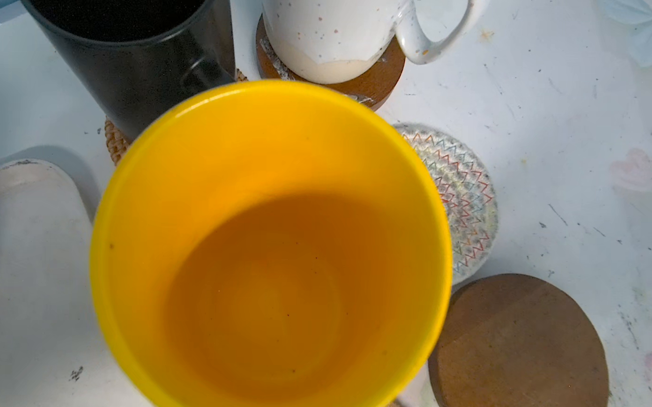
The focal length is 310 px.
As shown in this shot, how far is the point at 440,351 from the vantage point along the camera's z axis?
19.4 cm

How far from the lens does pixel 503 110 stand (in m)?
0.273

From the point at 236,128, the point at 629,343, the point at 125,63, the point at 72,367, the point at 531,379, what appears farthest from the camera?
the point at 629,343

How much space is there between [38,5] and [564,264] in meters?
0.324

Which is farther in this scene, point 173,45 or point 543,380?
point 543,380

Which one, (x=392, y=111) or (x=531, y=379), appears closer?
(x=531, y=379)

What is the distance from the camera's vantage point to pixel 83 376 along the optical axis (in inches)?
6.19

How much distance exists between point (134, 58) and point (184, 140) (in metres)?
0.065

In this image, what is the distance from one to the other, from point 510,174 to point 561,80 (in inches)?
3.67

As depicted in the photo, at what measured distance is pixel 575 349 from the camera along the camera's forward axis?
0.211 metres

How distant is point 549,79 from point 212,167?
297 millimetres

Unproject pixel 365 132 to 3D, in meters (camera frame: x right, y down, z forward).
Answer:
(0.009, -0.016, 0.086)

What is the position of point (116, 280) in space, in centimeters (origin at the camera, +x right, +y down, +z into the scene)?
(-4.7, 1.6, 6.4)

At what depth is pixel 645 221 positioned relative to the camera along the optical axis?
265mm

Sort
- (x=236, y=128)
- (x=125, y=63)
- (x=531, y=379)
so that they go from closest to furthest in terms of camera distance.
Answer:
(x=236, y=128) → (x=125, y=63) → (x=531, y=379)

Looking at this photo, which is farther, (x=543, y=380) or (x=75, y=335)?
(x=543, y=380)

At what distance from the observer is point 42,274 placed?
6.72 inches

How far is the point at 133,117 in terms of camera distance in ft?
0.504

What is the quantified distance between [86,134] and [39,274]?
9.3cm

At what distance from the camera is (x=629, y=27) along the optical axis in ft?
1.056

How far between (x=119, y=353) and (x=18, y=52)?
27.5 cm

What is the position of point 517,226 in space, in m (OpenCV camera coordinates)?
(0.134, 0.018, 0.244)

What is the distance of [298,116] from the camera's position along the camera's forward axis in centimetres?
8.8
